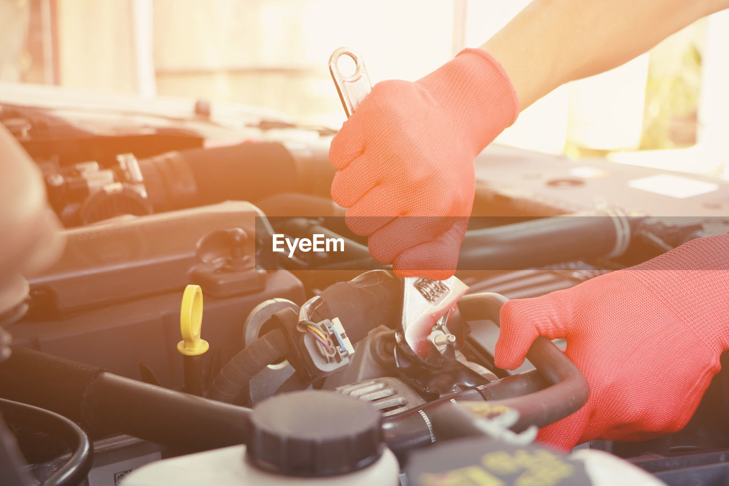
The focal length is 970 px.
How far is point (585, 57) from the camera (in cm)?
75.1
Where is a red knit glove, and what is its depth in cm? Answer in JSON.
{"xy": [421, 160], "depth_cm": 63.1}
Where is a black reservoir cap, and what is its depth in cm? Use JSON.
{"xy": [314, 434], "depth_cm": 41.7}
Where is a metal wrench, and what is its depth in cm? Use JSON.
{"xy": [416, 290], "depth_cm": 60.5}
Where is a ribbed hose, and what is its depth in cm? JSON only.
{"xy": [248, 366], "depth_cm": 56.8}
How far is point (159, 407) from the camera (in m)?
0.521
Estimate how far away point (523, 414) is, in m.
0.469
